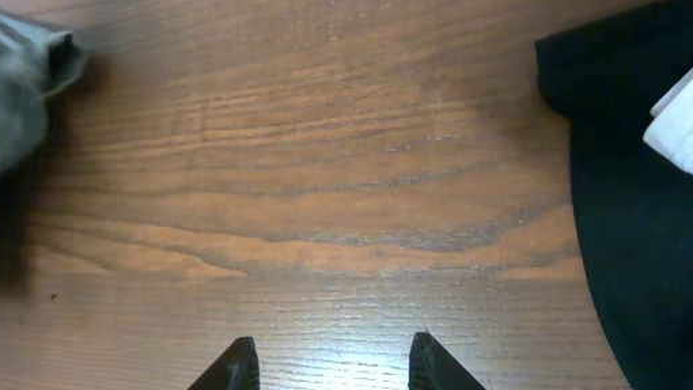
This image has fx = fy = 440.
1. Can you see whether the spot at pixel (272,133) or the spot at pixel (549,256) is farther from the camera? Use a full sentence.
Of the pair the spot at pixel (272,133) and the spot at pixel (549,256), the one farther out is the spot at pixel (272,133).
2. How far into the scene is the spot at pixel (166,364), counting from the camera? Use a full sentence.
Along the camera's viewing axis, the spot at pixel (166,364) is 27.2 cm out.
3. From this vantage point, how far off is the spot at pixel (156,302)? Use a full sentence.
The spot at pixel (156,302) is at a depth of 27.9 cm.
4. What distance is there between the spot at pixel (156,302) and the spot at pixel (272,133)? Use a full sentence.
The straight-line distance between the spot at pixel (156,302) and the spot at pixel (272,133) is 13.3 cm.
